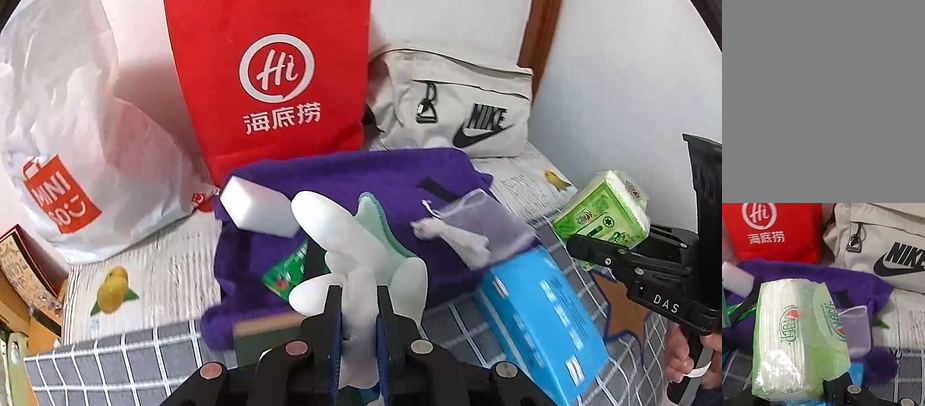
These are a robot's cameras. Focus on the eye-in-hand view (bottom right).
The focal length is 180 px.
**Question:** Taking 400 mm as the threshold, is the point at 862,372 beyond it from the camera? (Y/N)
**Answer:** N

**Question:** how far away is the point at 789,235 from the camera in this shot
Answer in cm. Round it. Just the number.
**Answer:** 36

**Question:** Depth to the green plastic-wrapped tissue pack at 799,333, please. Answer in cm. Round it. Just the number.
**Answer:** 6

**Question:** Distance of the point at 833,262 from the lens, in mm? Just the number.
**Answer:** 451

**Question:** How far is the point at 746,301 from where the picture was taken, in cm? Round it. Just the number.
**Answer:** 34

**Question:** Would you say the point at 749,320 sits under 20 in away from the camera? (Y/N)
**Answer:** Y

